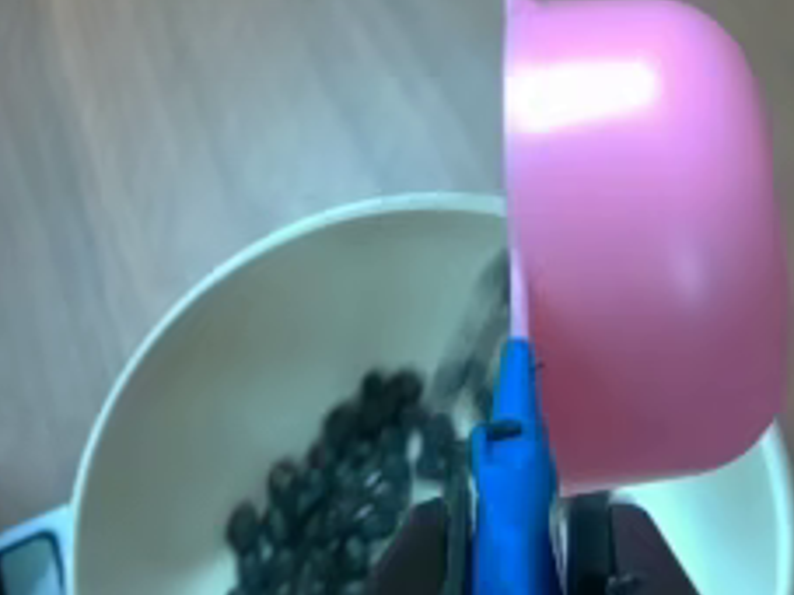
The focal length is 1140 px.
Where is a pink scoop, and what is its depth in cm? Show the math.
Pixel: (638, 180)
Opposite edges: (513, 243), (779, 226)
Size in the image = sqrt((779 - 513)**2 + (243 - 226)**2) = 267 px
Actual size ~ 3.3 cm
Distance from the camera = focal length * actual size / size in the image = 1140 * 3.3 / 267 = 14.1 cm
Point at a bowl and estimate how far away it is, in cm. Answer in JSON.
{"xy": [334, 302], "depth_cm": 32.0}
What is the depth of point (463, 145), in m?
0.456
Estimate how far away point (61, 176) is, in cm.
43.5
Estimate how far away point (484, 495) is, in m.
0.090
